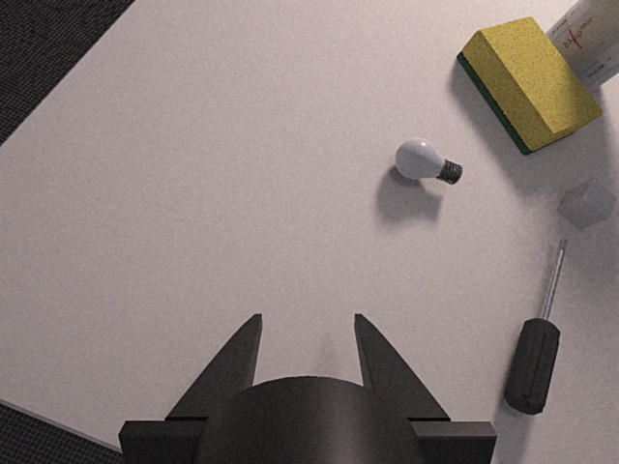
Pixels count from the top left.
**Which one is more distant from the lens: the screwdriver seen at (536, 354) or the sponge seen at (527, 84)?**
sponge

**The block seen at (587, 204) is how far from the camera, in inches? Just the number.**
10.3

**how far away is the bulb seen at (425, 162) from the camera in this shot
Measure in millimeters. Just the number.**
235

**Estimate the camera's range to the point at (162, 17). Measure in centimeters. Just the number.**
25.0

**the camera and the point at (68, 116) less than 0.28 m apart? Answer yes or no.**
Yes

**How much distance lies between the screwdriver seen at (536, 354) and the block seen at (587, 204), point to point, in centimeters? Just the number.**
11.7

